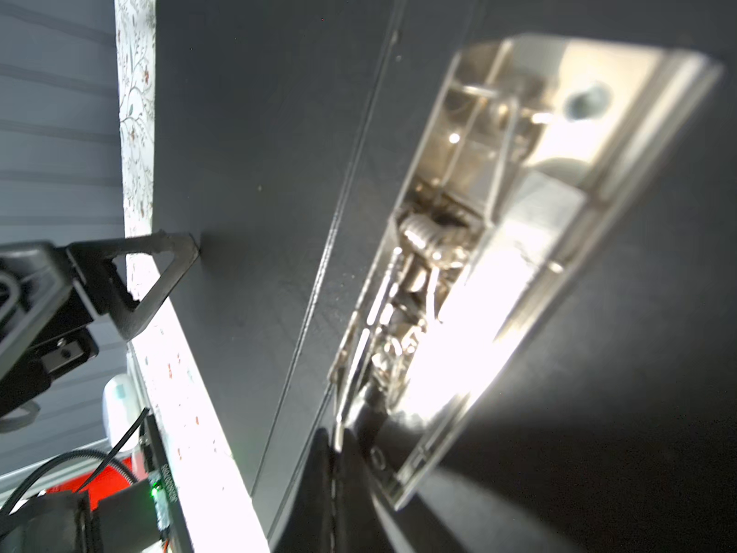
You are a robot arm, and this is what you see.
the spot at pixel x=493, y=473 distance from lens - 7 cm
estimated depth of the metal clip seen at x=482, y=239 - 6 cm
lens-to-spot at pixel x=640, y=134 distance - 5 cm
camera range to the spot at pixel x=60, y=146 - 36 cm
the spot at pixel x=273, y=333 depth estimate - 12 cm
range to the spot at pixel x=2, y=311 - 8 cm
